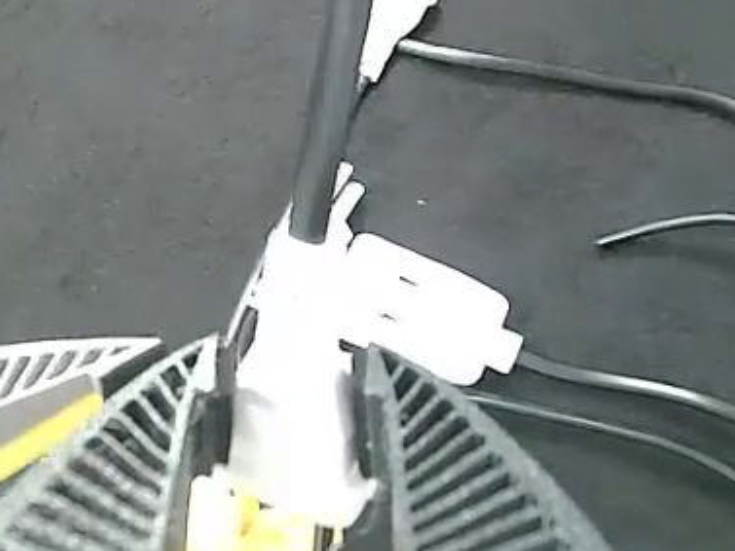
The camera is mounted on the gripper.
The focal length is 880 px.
What's the camera depth reading for the white two-prong plug near (297, 417)? I need it in centimeters. Answer: 12.3
Find the distance between the white two-prong plug near (297, 417) and point (704, 333). I need it in centimeters. Answer: 16.9
Distance of point (273, 106) from the lens? I need it in centimeters. Answer: 29.7
Range to point (297, 92)? I need it in centimeters. Answer: 29.8
